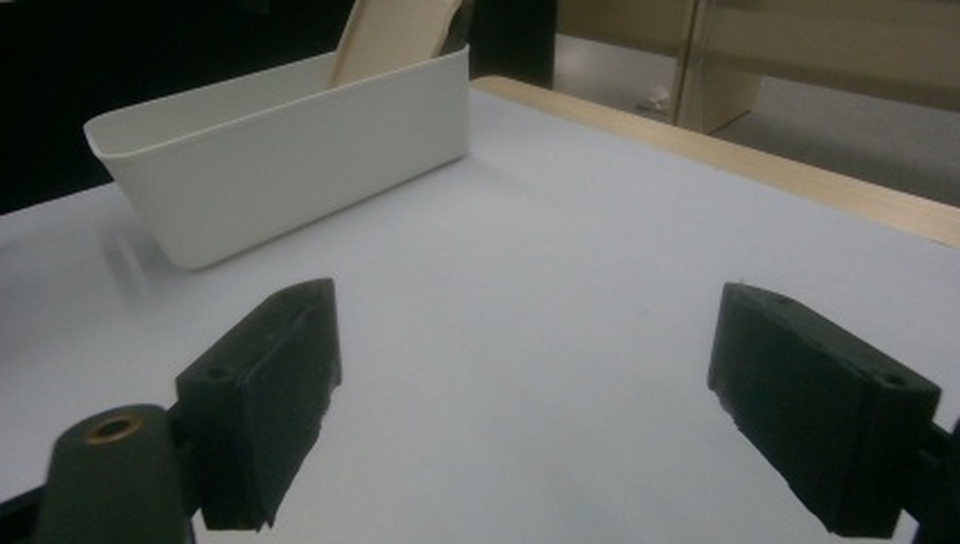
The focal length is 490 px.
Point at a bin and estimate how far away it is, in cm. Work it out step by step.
Pixel: (295, 141)
Opposite edges: (127, 197), (468, 105)
Span in pixels = √((468 - 127)² + (197 - 105)²) = 353 px
Actual span ≈ 25.9 cm
Depth = focal length · actual span / span in pixels = 490 · 25.9 / 353 = 36.0 cm
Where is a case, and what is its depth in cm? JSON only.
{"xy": [390, 37], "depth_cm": 43.9}
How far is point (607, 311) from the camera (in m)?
0.29
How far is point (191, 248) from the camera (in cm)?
33.4
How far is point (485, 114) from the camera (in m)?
0.54
